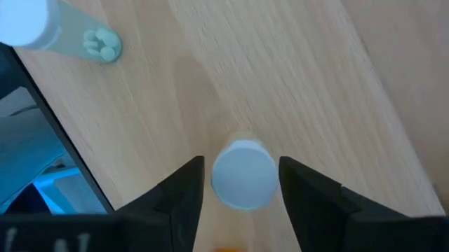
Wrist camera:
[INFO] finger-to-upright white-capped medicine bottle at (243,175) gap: 0.9 in
